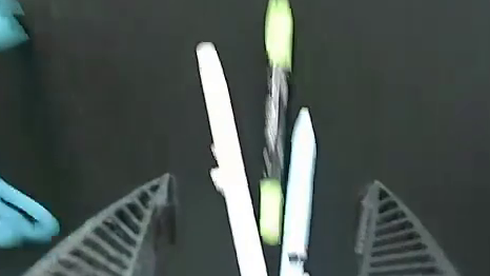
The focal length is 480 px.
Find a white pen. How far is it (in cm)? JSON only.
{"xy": [230, 193], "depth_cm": 24.2}
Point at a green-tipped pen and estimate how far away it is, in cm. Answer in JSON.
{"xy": [278, 39], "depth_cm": 26.5}
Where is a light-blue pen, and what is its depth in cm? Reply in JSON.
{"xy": [301, 171], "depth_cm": 24.4}
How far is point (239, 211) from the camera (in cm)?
23.8
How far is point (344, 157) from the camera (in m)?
0.254
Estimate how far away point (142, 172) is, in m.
0.248
